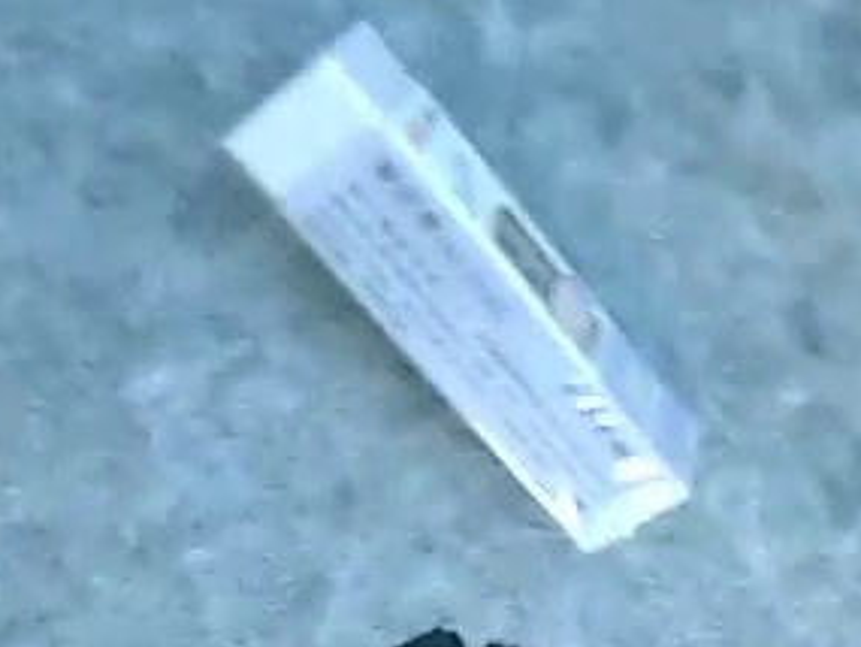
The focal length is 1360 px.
Q: I need the width of the small white rectangular eraser located at [469, 325]. Roughly is fine.
A: 2 cm
Q: How long is the small white rectangular eraser located at [469, 325] physically? Roughly is fine.
A: 6 cm
Q: distance camera the small white rectangular eraser located at [469, 325]
Roughly is fine.
A: 15 cm
